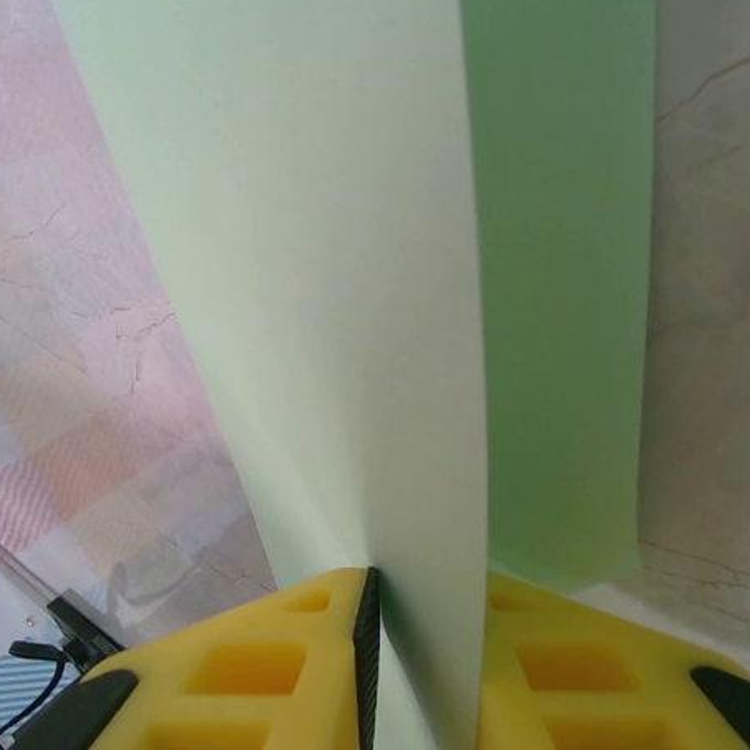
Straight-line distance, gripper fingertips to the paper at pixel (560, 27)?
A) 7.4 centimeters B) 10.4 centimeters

A

